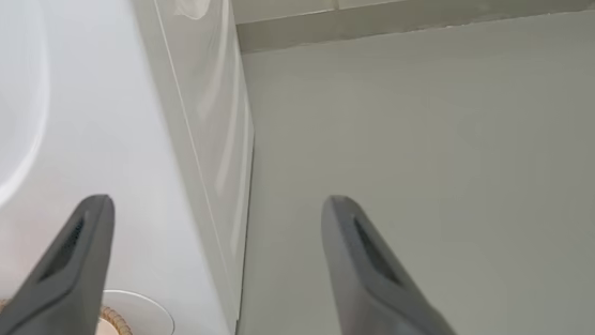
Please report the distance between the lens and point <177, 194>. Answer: 45.2 centimetres
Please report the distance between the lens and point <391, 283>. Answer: 8.7 centimetres
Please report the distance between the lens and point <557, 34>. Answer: 118.8 centimetres
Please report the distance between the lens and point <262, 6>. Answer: 129.7 centimetres
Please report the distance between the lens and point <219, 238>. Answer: 57.9 centimetres
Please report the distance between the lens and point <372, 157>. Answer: 91.6 centimetres
